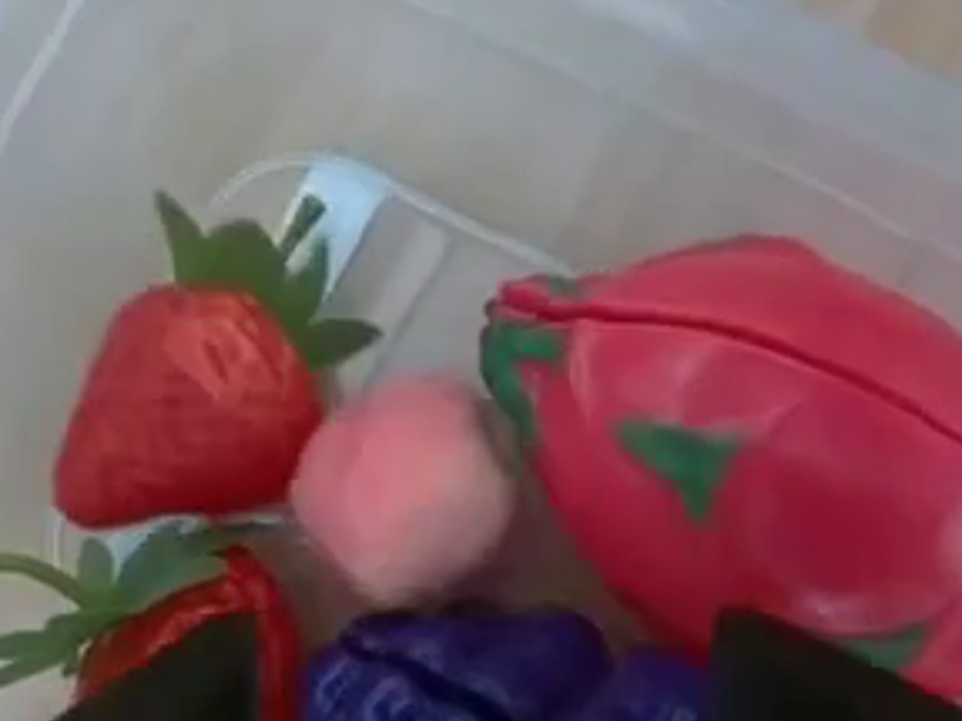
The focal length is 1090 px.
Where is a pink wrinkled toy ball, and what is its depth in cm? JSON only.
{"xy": [400, 484], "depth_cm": 12.5}
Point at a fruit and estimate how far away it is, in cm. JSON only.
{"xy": [796, 461], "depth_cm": 10.7}
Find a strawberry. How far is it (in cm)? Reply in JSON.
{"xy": [199, 400], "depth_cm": 13.4}
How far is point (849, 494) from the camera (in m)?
0.107
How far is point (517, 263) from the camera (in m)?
0.159
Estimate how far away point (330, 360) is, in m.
0.160
